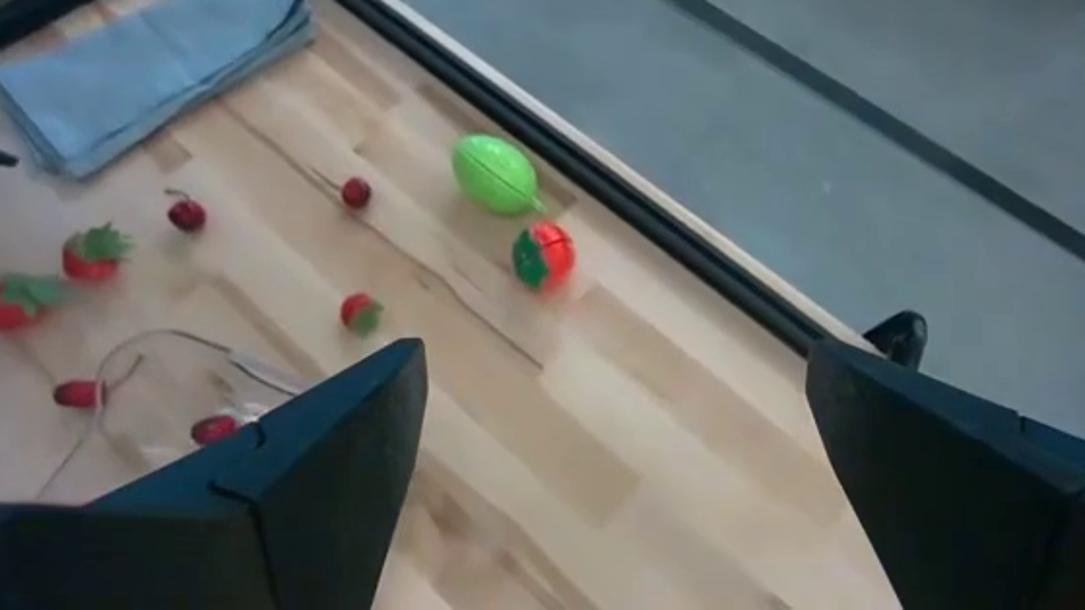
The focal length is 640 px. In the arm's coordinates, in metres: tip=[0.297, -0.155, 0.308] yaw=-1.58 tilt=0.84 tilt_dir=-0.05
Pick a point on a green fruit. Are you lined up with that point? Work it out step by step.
Green fruit: at (493, 171)
Going straight down, the gripper lands at: (573, 526)
Error right in the image ≈ -0.059 m
Error up in the image ≈ 0.232 m
Image right, in the arm's axes = (cos(yaw), sin(yaw)) = (cos(-1.58), sin(-1.58)) = (-0.009, -1.000)
Image up, in the arm's axes = (-sin(yaw), cos(yaw)) = (1.000, -0.009)
Move = error right · image right + error up · image up = -0.059 · (-0.009, -1.000) + 0.232 · (1.000, -0.009) = (0.233, 0.057) m
New position = tip + move = (0.297, -0.155) + (0.233, 0.057) = (0.530, -0.098) m
Length of the move = √(0.233² + 0.057²) = 0.240 m
Lined up (within 0.02 m)? 0.240 ≥ 0.02, so no
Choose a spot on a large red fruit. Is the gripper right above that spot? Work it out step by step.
Large red fruit: at (546, 243)
Going straight down, the gripper lands at: (573, 526)
Error right in the image ≈ -0.021 m
Error up in the image ≈ 0.174 m
Image right, in the arm's axes = (cos(yaw), sin(yaw)) = (cos(-1.58), sin(-1.58)) = (-0.009, -1.000)
Image up, in the arm's axes = (-sin(yaw), cos(yaw)) = (1.000, -0.009)
Move = error right · image right + error up · image up = -0.021 · (-0.009, -1.000) + 0.174 · (1.000, -0.009) = (0.174, 0.019) m
New position = tip + move = (0.297, -0.155) + (0.174, 0.019) = (0.471, -0.136) m
Length of the move = √(0.174² + 0.019²) = 0.175 m
Lined up (within 0.02 m)? 0.175 ≥ 0.02, so no
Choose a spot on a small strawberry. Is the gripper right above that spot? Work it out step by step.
Small strawberry: at (360, 307)
Going straight down, the gripper lands at: (573, 526)
Error right in the image ≈ -0.144 m
Error up in the image ≈ 0.132 m
Image right, in the arm's axes = (cos(yaw), sin(yaw)) = (cos(-1.58), sin(-1.58)) = (-0.009, -1.000)
Image up, in the arm's axes = (-sin(yaw), cos(yaw)) = (1.000, -0.009)
Move = error right · image right + error up · image up = -0.144 · (-0.009, -1.000) + 0.132 · (1.000, -0.009) = (0.133, 0.143) m
New position = tip + move = (0.297, -0.155) + (0.133, 0.143) = (0.430, -0.012) m
Length of the move = √(0.133² + 0.143²) = 0.195 m
Lined up (within 0.02 m)? 0.195 ≥ 0.02, so no
